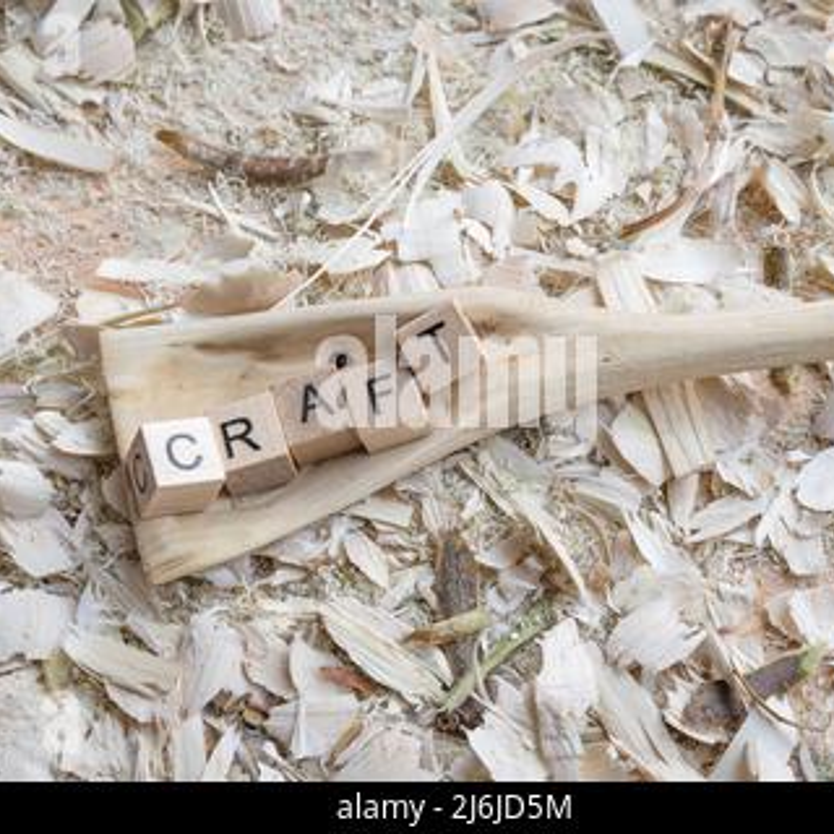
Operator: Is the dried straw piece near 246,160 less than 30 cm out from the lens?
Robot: no
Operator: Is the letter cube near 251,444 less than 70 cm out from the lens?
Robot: yes
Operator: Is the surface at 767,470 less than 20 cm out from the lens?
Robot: no
